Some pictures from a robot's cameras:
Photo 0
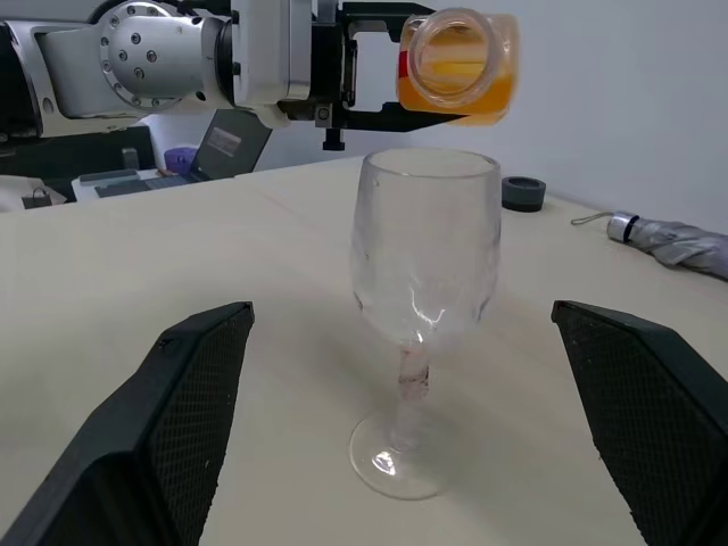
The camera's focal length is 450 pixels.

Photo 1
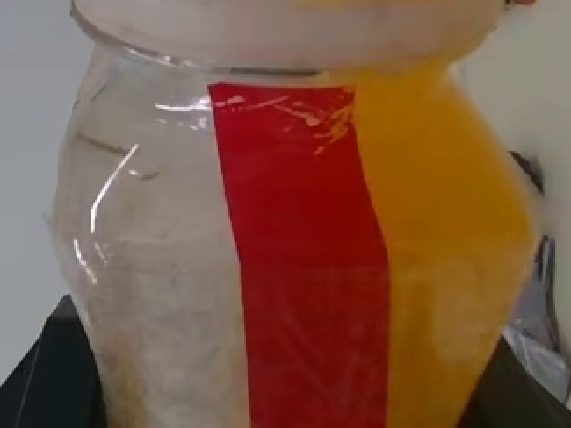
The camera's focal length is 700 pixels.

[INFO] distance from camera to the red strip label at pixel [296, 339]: 6 cm.
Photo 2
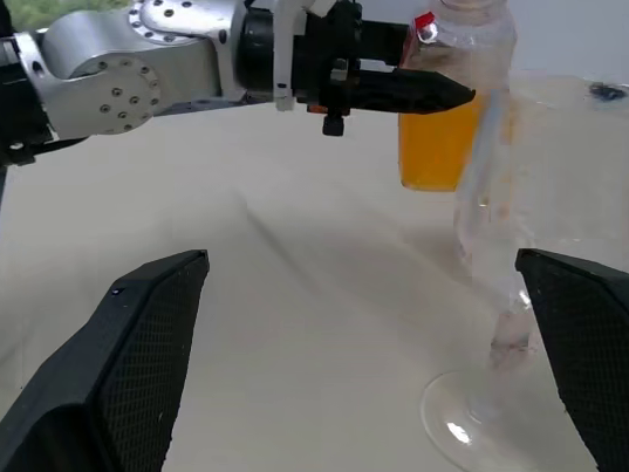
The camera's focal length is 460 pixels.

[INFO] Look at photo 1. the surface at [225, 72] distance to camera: 6 cm.
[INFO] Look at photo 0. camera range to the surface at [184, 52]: 25 cm.
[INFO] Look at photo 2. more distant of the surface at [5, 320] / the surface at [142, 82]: The surface at [5, 320].
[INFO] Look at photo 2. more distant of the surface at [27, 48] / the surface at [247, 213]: The surface at [247, 213].
